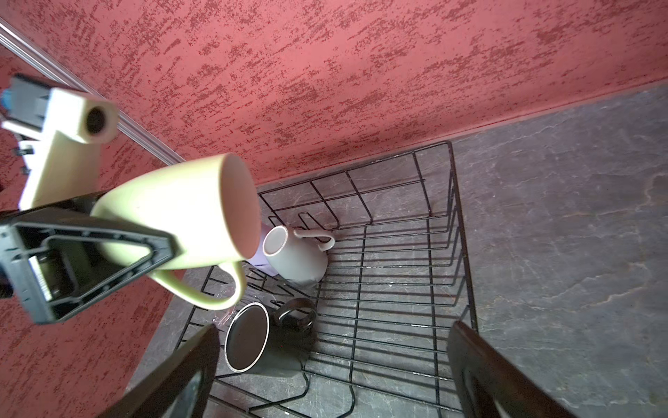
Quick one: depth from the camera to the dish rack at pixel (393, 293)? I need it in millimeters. 369 millimeters.
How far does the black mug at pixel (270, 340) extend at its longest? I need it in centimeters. 12.9 centimeters.
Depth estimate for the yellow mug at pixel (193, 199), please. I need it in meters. 0.156 meters.
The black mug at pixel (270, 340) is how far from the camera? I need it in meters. 0.297 meters.
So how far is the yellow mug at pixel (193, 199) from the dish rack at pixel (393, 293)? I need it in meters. 0.316 meters.
